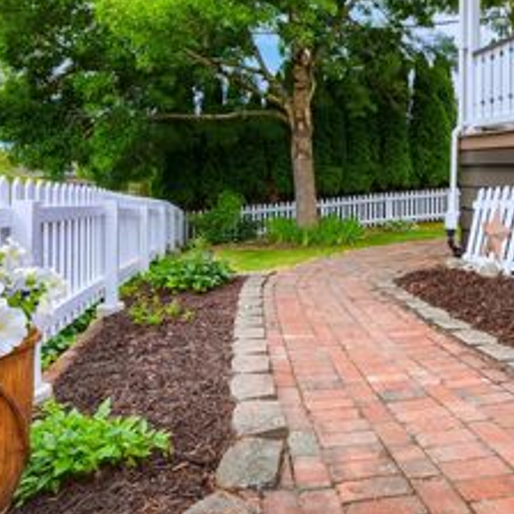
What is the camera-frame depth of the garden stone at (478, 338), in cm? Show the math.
Opposite edges: (454, 336), (497, 340)
True size across the view ~ 23.5 cm
Size in pixels = sqrt((497 - 454)**2 + (340 - 336)**2) = 43 px
Focal length ~ 600 px
Depth = focal length * true size / size in pixels = 600 * 23.5 / 43 = 327.9 cm
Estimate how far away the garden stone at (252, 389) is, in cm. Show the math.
Opposite edges: (229, 388), (274, 383)
True size across the view ~ 19.2 cm
Size in pixels = sqrt((274 - 229)**2 + (388 - 383)**2) = 45 px
Depth = focal length * true size / size in pixels = 600 * 19.2 / 45 = 256.0 cm
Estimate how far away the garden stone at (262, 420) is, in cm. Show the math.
Opposite edges: (231, 421), (286, 421)
True size across the view ~ 20.0 cm
Size in pixels = 286 - 231 = 55 px
Depth = focal length * true size / size in pixels = 600 * 20.0 / 55 = 218.2 cm
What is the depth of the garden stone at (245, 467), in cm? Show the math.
Opposite edges: (217, 466), (281, 465)
True size across the view ~ 19.7 cm
Size in pixels = sqrt((281 - 217)**2 + (466 - 465)**2) = 64 px
Depth = focal length * true size / size in pixels = 600 * 19.7 / 64 = 184.7 cm
